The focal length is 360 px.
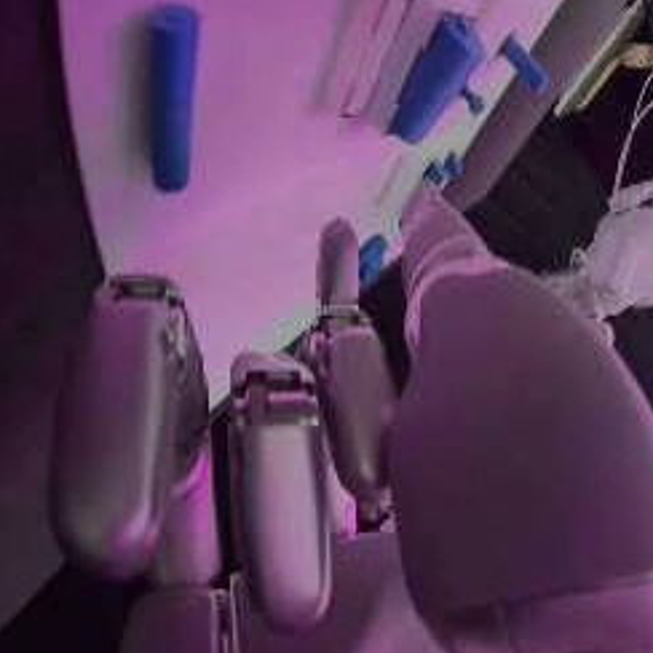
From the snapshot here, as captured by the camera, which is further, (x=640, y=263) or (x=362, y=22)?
(x=640, y=263)

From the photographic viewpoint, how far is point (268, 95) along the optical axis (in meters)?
0.136

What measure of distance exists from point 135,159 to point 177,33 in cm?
4.6

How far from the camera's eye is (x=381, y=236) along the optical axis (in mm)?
379

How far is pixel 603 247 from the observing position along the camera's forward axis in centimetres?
27.4

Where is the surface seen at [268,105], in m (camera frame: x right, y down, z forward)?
(-0.027, -0.073, 0.142)

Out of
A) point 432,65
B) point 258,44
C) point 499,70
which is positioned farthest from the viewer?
point 499,70

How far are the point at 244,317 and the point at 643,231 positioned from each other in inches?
14.31

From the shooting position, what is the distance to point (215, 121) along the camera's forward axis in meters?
0.128

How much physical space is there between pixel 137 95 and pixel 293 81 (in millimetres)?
66

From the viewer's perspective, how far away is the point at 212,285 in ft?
0.688

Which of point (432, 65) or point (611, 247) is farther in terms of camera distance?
point (611, 247)

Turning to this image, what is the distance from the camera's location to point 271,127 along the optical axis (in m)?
0.152

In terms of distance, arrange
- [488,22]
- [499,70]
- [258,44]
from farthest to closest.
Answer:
[499,70] > [488,22] > [258,44]

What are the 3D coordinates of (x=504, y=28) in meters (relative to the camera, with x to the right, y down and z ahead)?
(0.123, -0.181, 0.208)

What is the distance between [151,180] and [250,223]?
0.241ft

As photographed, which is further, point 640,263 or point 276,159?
point 640,263

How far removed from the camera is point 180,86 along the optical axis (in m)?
0.089

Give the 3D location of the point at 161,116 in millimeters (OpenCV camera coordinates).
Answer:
(-50, -47, 95)

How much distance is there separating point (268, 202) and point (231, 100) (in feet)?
0.227

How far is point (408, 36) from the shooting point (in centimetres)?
14.0

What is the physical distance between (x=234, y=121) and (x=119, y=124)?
0.158ft

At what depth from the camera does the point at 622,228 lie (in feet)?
0.853
